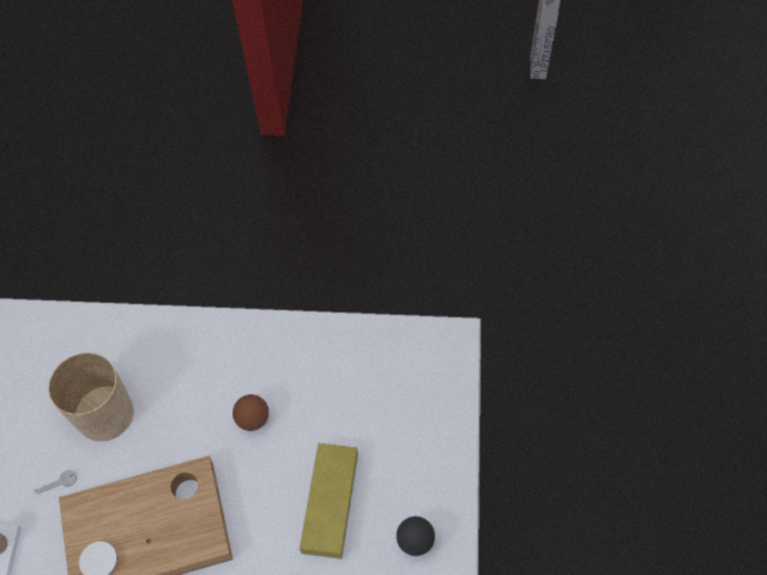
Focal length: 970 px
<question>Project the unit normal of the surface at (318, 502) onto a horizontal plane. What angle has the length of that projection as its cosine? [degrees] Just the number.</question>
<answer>90</answer>
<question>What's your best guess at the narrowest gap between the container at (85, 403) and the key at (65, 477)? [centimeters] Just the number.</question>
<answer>4.1</answer>
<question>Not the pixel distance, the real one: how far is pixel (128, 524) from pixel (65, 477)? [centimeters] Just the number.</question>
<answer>11.0</answer>
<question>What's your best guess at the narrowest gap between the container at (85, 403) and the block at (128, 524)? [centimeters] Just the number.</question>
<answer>6.0</answer>
